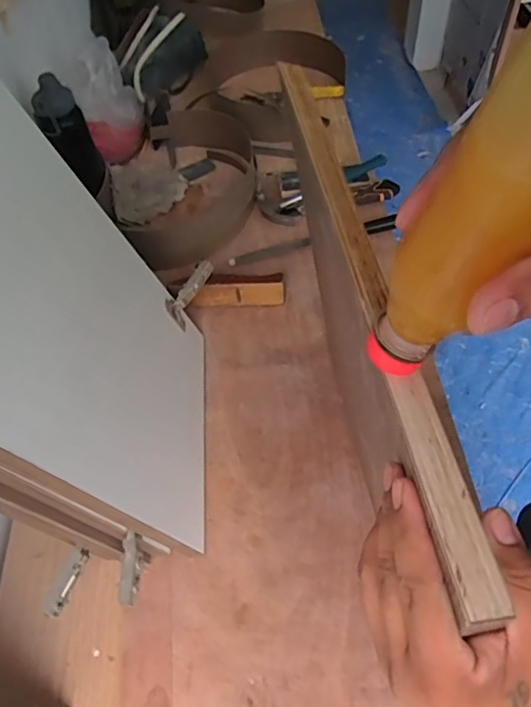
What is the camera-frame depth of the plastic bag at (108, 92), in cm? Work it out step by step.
Opposite edges: (82, 48), (133, 156)
Real size parallel to the image plane: about 24.8 cm
Apparent size = sqrt((133 - 82)^2 + (156 - 48)^2) = 119 px
Focal length: about 530 px
Distance = focal length * real size / apparent size = 530 * 24.8 / 119 = 110.5 cm
